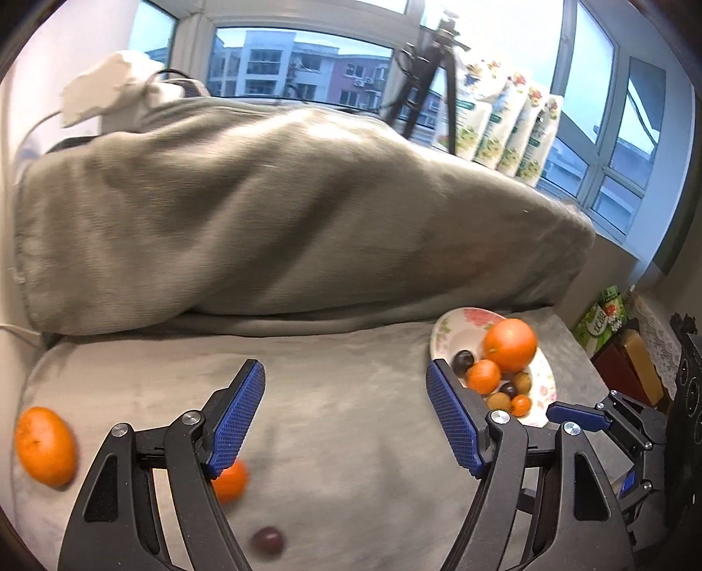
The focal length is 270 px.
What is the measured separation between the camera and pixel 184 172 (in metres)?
0.15

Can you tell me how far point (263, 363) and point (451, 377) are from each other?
190 mm

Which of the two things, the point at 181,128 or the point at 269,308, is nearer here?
the point at 181,128

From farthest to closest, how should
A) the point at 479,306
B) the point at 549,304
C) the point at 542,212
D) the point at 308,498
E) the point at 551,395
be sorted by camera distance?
1. the point at 549,304
2. the point at 479,306
3. the point at 542,212
4. the point at 551,395
5. the point at 308,498

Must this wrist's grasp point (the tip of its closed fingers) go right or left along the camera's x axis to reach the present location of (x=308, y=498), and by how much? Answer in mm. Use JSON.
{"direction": "left", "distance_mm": 28}

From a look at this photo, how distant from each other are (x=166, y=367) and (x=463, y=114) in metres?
0.54

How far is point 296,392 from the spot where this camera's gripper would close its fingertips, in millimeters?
120

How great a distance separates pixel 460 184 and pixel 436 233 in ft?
0.18

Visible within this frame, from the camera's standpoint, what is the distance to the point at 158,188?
14.8cm

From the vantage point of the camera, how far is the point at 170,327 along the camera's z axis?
0.774ft

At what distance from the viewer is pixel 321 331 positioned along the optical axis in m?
0.29

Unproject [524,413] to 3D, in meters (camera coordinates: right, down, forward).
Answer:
(0.188, 0.129, 0.217)

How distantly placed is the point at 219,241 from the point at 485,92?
45.2 cm

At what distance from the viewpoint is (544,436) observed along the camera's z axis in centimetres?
6.2

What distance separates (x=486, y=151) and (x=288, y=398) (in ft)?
1.63

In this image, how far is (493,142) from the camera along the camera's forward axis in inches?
14.98

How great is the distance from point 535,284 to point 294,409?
405 mm

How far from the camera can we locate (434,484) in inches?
6.95

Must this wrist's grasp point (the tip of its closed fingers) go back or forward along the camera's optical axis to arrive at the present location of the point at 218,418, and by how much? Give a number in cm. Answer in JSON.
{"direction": "back", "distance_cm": 5.7}

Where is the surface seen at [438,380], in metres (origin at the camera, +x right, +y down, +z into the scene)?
(0.038, 0.037, 0.103)

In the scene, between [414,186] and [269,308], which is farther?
[269,308]

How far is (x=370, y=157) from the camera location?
194mm

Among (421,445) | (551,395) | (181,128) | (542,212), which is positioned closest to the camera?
(181,128)

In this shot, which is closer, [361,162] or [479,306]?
[361,162]

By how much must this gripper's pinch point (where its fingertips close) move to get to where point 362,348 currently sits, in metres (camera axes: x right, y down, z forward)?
(0.018, 0.025, 0.151)

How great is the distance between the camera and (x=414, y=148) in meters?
0.21

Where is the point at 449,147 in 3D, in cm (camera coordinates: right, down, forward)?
(13.0, -18.1, 28.7)
